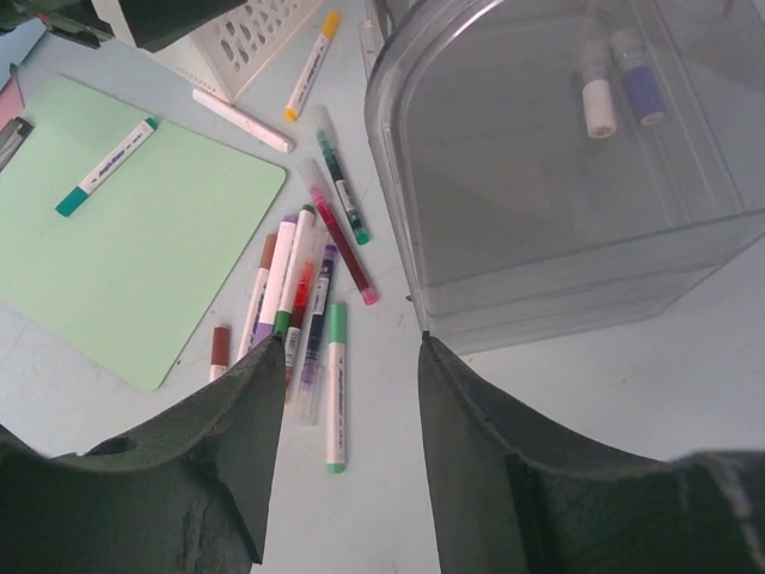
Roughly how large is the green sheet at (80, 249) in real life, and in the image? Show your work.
Real span ≈ 21.7 cm
Endpoints: (35, 321), (163, 121)
Apparent span = √((163 - 35)² + (321 - 121)²) = 237 px
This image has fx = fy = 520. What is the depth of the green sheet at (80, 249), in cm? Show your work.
Depth = focal length · real span / apparent span = 520 · 21.7 / 237 = 47.6 cm
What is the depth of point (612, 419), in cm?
34.3
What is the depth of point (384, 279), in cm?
40.4
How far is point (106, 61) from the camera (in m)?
0.535
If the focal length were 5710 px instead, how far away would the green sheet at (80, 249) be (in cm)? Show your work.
Depth = focal length · real span / apparent span = 5710 · 21.7 / 237 = 522.8 cm
